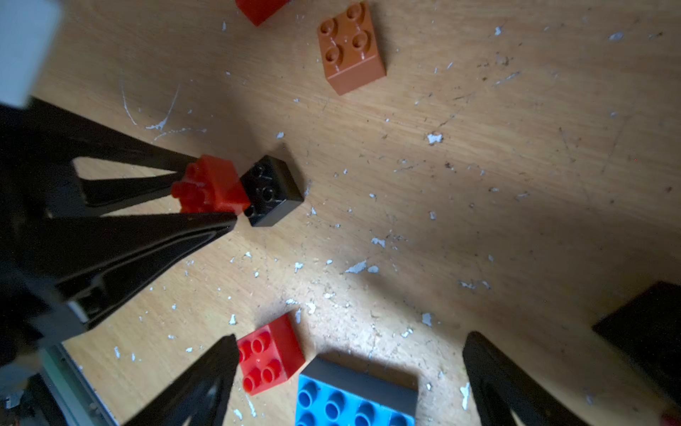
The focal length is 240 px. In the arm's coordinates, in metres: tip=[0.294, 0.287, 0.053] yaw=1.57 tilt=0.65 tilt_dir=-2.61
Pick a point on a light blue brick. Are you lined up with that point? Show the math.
Light blue brick: at (344, 397)
Where the gripper would land if lowered vertically: (374, 311)
Offset right in the image ≈ -0.012 m
Offset up in the image ≈ -0.037 m
Image right, in the arm's axes = (cos(yaw), sin(yaw)) = (cos(1.57), sin(1.57)) = (0.001, 1.000)
Image up, in the arm's axes = (-sin(yaw), cos(yaw)) = (-1.000, 0.001)
Move = offset right × image right + offset up × image up = -0.012 × (0.001, 1.000) + (-0.037) × (-1.000, 0.001) = (0.037, -0.012) m
Target = tip + move = (0.294, 0.287) + (0.037, -0.012) = (0.331, 0.275) m
Distance to move = √(0.037² + (-0.012)²) = 0.039 m
Lined up (within 0.02 m)? 0.039 ≥ 0.02, so no
